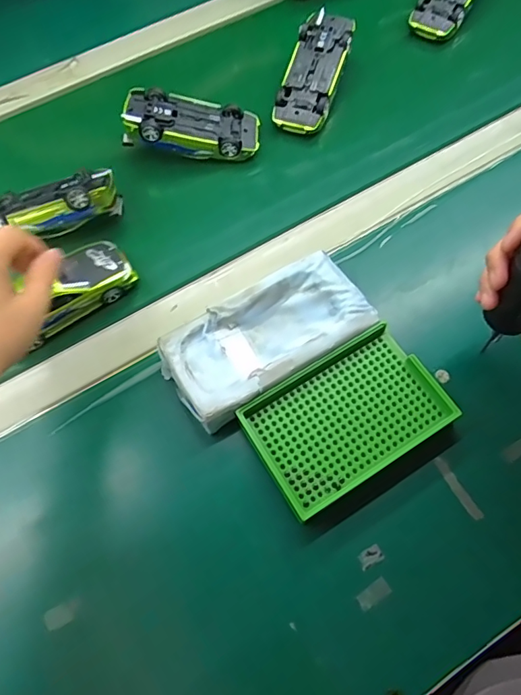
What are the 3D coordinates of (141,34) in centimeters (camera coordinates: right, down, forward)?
(-14.2, -37.3, 57.9)

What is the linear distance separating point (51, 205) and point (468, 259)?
367 mm

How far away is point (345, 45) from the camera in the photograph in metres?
0.500

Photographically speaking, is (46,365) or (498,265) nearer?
(498,265)

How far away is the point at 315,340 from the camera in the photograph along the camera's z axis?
1.240ft

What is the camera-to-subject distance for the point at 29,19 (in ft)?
2.577

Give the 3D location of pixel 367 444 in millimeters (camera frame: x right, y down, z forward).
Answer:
(78, 71, 358)

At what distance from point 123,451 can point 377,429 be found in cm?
22.7

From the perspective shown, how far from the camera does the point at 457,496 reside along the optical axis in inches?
13.83

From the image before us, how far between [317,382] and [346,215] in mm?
170

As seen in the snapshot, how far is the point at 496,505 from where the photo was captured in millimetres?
347

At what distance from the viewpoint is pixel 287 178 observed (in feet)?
1.600

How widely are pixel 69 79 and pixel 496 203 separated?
1.565ft

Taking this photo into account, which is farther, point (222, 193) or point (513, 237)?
point (222, 193)

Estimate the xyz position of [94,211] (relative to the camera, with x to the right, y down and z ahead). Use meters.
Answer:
(-0.150, -0.122, 0.438)

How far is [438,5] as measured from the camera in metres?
0.554

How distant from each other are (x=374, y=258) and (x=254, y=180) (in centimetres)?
15.2

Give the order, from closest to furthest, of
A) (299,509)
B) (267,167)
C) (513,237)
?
(513,237) → (299,509) → (267,167)

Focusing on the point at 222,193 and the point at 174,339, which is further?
the point at 222,193

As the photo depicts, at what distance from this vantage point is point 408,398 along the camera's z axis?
1.217ft

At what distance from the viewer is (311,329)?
38.8 centimetres

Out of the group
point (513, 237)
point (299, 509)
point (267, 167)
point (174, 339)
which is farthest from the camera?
point (267, 167)

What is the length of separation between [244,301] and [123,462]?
185 millimetres
